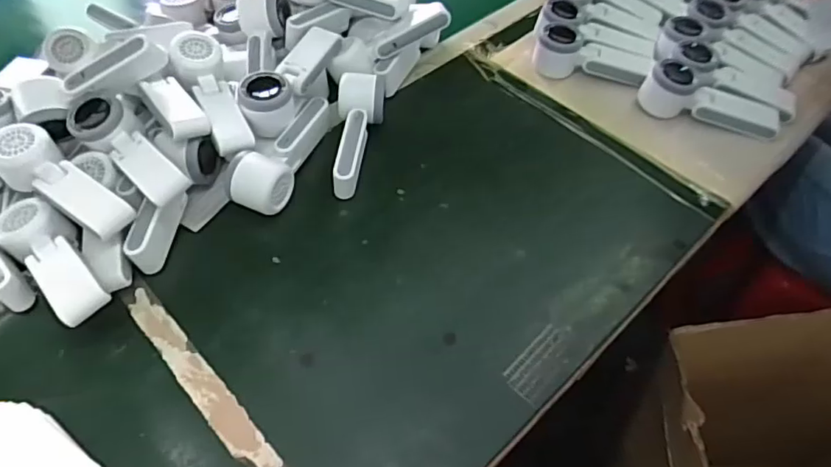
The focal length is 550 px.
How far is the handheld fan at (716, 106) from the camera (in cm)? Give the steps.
Endpoints: (647, 72), (775, 136)
Actual size ≈ 17.7 cm
Size in the image = sqrt((775 - 647)^2 + (136 - 72)^2) = 143 px
Depth = focal length * actual size / size in the image = 550 * 17.7 / 143 = 68.1 cm
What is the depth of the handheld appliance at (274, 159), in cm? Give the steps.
Endpoints: (315, 97), (252, 210)
Actual size ≈ 14.6 cm
Size in the image = sqrt((315 - 252)^2 + (210 - 97)^2) = 129 px
Depth = focal length * actual size / size in the image = 550 * 14.6 / 129 = 62.2 cm
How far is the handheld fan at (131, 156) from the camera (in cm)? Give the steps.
Endpoints: (76, 100), (185, 191)
Actual size ≈ 14.4 cm
Size in the image = sqrt((185 - 76)^2 + (191 - 100)^2) = 142 px
Depth = focal length * actual size / size in the image = 550 * 14.4 / 142 = 55.8 cm
